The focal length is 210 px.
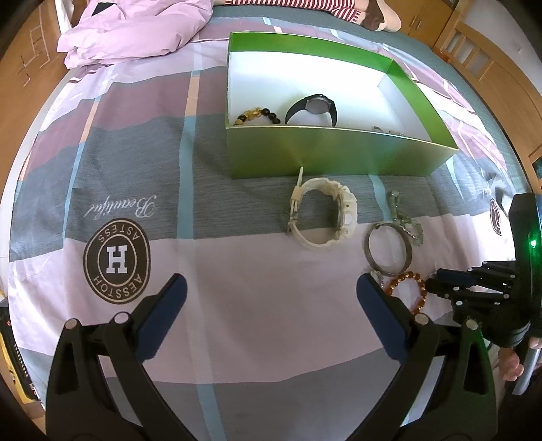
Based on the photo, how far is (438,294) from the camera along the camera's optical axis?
0.526 ft

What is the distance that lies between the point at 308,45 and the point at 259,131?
0.220 meters

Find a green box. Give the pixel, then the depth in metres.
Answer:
(339,156), 0.180 metres

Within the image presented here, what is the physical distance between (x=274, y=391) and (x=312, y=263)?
4.80 inches

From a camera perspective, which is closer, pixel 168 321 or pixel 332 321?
pixel 168 321

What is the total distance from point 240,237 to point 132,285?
110 millimetres

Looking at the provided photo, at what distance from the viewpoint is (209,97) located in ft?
0.782

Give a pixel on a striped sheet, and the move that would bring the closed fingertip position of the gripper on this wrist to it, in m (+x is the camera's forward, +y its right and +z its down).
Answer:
[237,288], offset (0.032, -0.027, 0.025)

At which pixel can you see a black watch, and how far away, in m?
(313,107), 0.232 m

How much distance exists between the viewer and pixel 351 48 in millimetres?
228

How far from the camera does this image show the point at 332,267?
17.8cm

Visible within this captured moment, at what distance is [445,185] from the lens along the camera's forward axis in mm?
239

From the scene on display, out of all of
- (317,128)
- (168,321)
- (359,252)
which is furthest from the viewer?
(359,252)

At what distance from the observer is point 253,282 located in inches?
6.53

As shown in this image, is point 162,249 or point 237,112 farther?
point 237,112

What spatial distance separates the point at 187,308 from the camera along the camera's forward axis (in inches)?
5.92

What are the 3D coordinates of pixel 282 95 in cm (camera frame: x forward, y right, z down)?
(25.0, 1.6, -16.5)

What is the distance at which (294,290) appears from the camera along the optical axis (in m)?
0.167

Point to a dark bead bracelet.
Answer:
(257, 114)

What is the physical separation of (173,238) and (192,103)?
18.0cm

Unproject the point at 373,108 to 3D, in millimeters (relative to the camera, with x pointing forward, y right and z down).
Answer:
(270, 163, -173)
